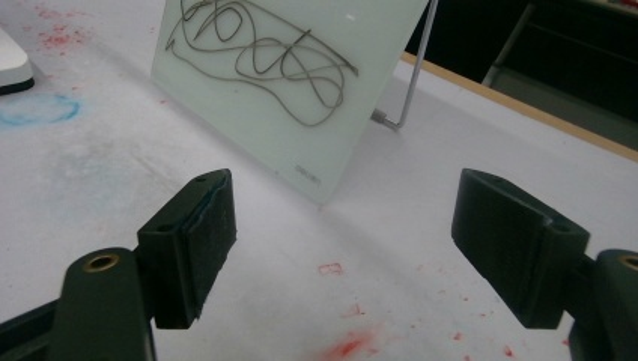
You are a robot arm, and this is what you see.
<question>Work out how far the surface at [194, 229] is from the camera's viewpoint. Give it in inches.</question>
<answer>2.8 in from the camera.</answer>
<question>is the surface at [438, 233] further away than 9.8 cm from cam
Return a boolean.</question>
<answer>True</answer>
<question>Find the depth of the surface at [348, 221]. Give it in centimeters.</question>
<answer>Its depth is about 22.1 cm.</answer>
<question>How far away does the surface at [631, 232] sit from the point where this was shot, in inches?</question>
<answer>Close to 10.6 in.</answer>
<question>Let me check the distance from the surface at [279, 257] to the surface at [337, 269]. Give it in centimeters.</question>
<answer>Roughly 3.5 cm.</answer>
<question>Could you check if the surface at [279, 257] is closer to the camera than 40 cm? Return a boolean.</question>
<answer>True</answer>
